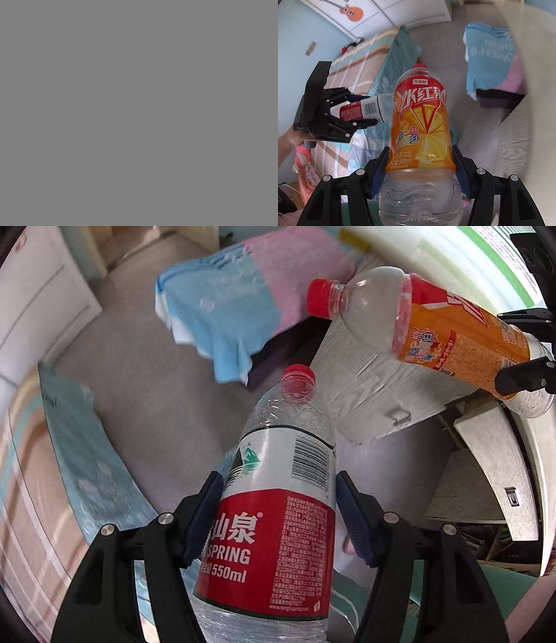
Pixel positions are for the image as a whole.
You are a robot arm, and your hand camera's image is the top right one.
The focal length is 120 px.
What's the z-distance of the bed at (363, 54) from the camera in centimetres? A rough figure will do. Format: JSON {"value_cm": 93}
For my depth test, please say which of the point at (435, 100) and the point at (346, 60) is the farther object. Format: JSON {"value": "point at (346, 60)"}
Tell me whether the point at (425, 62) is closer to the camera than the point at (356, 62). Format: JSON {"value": false}
